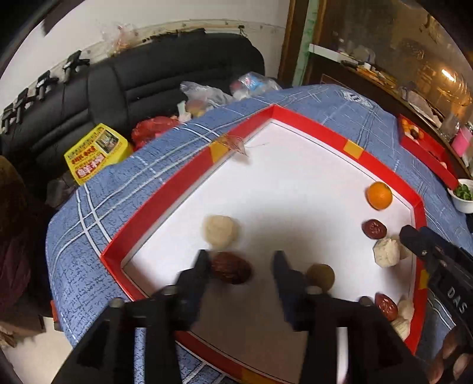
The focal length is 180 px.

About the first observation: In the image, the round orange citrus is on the right.
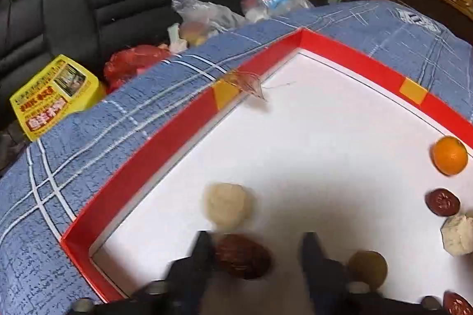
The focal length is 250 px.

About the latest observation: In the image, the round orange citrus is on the right.
